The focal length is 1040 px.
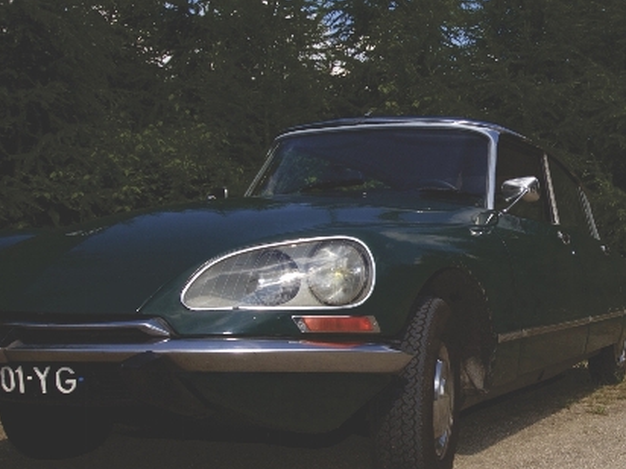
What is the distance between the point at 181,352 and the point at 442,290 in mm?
1241

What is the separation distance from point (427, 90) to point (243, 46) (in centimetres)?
319

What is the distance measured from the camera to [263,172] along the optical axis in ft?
19.2

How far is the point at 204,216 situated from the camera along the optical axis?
443 cm

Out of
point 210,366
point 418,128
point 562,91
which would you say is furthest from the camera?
point 562,91

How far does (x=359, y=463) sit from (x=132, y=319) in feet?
5.04

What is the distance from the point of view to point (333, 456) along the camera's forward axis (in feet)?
16.0

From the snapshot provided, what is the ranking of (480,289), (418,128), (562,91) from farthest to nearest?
(562,91)
(418,128)
(480,289)

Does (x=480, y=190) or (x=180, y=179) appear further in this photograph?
(x=180, y=179)

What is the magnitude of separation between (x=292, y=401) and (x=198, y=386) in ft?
1.12

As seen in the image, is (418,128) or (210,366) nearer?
(210,366)

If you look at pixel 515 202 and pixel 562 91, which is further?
pixel 562 91

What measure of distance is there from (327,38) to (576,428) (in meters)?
11.0

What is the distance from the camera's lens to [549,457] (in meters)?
4.77

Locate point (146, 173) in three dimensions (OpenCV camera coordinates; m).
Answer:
(-2.06, -0.77, 13.33)

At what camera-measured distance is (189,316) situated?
11.9ft

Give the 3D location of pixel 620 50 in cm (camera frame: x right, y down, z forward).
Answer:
(398, -238, 1312)

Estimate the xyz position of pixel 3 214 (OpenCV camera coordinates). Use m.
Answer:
(-3.39, -0.23, 11.96)

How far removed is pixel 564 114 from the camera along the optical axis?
43.2 ft

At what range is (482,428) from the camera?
5.60 m

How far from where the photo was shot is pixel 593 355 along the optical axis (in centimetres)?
690

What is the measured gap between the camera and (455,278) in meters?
4.32

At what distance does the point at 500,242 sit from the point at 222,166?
9.12m
